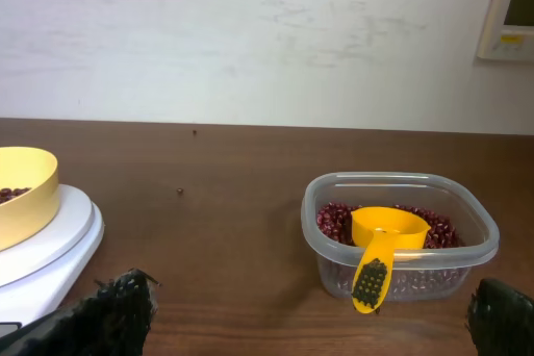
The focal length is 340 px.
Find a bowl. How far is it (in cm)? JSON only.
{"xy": [20, 168], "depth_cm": 32.8}
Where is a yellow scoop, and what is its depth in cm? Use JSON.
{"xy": [390, 236], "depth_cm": 26.1}
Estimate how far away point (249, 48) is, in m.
0.55
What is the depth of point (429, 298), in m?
0.29
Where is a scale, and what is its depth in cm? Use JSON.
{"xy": [31, 271], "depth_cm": 26.6}
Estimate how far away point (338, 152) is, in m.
0.55
